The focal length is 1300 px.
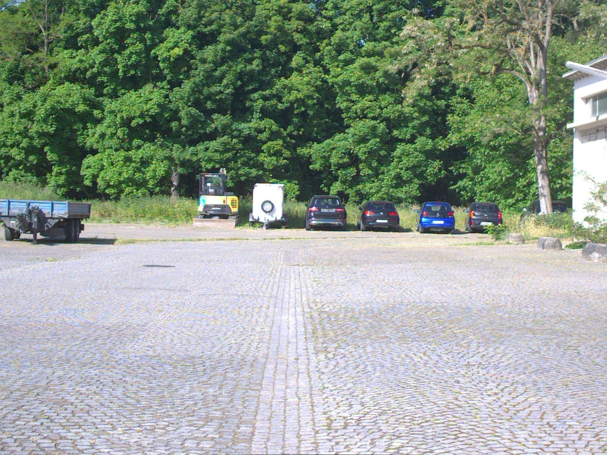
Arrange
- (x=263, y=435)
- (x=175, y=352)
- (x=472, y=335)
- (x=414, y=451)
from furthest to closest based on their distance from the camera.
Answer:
1. (x=472, y=335)
2. (x=175, y=352)
3. (x=263, y=435)
4. (x=414, y=451)

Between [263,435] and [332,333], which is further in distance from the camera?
[332,333]

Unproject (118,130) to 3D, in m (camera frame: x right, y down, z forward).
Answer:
(-10.19, -5.32, 71.54)

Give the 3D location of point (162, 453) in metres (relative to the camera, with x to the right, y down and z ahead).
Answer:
(-0.85, 1.36, 7.89)

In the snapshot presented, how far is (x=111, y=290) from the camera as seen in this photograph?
20464mm

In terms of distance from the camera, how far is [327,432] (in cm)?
866

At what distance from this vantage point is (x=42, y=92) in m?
76.9

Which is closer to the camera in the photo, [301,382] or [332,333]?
[301,382]

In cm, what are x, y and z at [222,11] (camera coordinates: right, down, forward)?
(-450, -1192, 7207)

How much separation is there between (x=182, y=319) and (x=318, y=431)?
295 inches

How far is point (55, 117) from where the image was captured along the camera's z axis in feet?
233

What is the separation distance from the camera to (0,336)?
13.9 meters

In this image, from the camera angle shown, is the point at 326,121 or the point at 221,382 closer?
the point at 221,382

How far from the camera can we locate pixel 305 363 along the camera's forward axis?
12.5 meters

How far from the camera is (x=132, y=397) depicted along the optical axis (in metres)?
9.88

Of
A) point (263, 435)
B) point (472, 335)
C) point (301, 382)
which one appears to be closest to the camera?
point (263, 435)

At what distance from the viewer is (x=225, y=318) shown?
16467 millimetres

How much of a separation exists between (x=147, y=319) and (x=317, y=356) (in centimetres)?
373

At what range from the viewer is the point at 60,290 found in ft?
67.0

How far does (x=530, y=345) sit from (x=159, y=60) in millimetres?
60598

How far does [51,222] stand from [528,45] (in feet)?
64.2

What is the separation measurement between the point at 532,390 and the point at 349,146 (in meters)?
62.9

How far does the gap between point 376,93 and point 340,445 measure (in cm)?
6533
